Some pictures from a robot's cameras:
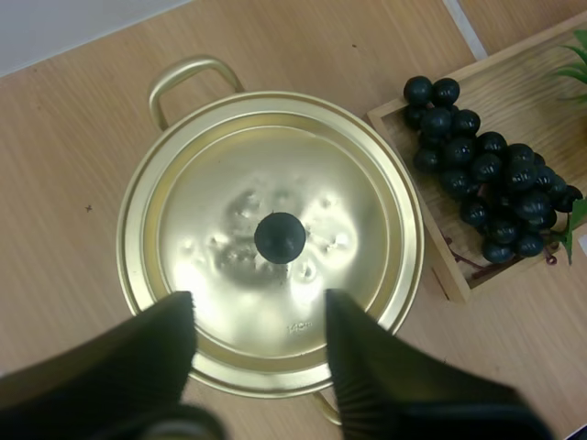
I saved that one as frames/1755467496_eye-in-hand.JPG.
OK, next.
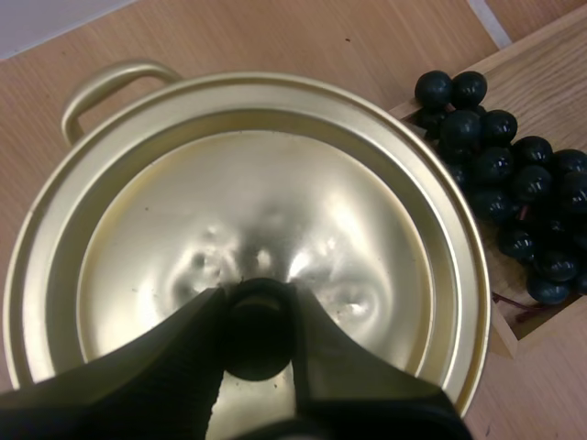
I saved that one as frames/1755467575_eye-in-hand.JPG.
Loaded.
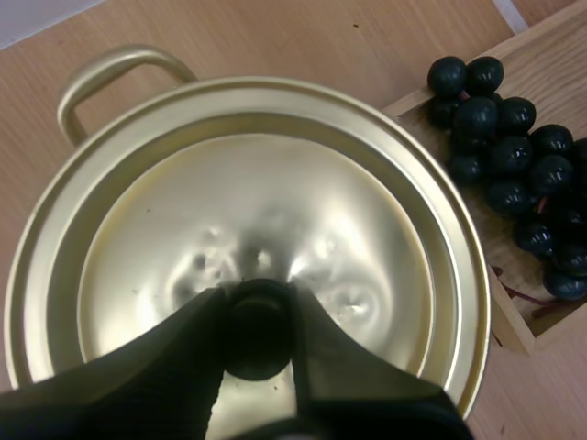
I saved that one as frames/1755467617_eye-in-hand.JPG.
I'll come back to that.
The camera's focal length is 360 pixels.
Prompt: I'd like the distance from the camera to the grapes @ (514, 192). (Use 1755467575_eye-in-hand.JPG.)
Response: approximately 18.8 cm

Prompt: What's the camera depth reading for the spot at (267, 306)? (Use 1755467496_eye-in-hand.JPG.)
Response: approximately 19.6 cm

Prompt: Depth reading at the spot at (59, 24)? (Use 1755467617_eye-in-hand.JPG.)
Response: approximately 21.1 cm

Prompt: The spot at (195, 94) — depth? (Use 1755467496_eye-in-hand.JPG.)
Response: approximately 27.6 cm

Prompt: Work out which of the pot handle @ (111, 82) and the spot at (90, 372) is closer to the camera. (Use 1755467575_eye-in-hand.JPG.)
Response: the spot at (90, 372)

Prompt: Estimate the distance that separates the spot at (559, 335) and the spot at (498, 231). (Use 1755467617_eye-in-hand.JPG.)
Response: approximately 6.5 cm

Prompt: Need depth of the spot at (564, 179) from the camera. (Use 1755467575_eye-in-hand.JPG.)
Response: approximately 17.9 cm

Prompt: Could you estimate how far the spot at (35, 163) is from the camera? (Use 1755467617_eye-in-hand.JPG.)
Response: approximately 20.3 cm

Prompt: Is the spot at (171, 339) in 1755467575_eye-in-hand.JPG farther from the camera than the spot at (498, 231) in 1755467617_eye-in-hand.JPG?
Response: no

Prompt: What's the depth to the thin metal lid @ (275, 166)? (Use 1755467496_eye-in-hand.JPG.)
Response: approximately 20.6 cm

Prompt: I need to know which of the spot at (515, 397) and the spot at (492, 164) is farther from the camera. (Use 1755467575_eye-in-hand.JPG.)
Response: the spot at (515, 397)

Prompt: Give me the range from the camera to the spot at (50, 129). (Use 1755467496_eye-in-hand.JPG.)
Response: approximately 26.2 cm

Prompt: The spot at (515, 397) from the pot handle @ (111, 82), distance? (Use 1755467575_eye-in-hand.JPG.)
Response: approximately 27.7 cm

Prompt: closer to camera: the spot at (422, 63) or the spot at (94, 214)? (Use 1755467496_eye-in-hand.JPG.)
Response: the spot at (94, 214)

